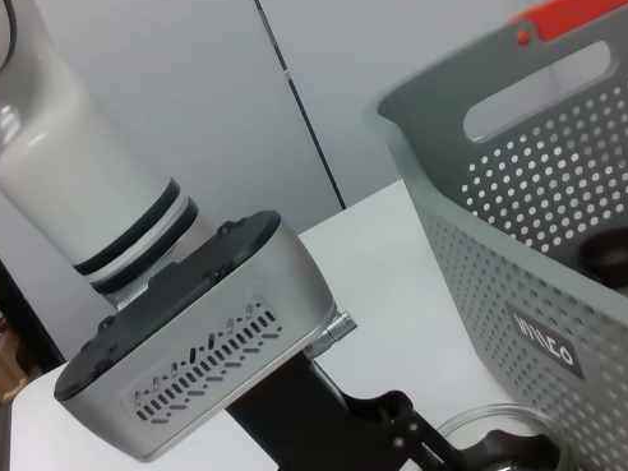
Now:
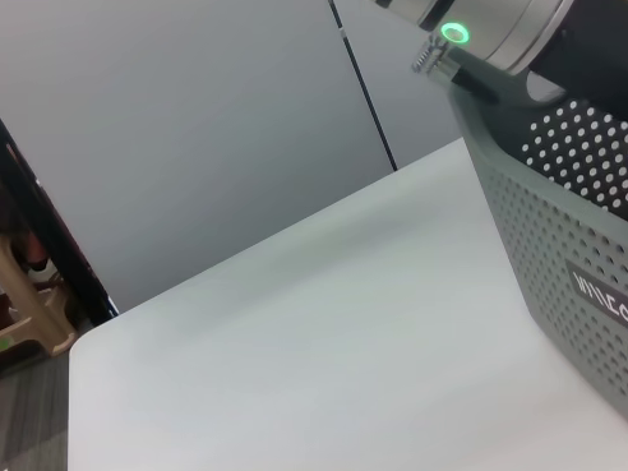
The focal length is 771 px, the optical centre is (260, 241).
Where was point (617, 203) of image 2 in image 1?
[557, 241]
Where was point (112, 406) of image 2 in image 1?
[56, 461]
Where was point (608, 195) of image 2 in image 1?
[548, 234]
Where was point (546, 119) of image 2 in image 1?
[484, 159]
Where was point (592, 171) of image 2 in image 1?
[532, 210]
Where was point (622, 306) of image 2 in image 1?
[562, 349]
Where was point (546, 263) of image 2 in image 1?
[488, 304]
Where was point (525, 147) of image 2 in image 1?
[464, 187]
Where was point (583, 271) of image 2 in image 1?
[523, 313]
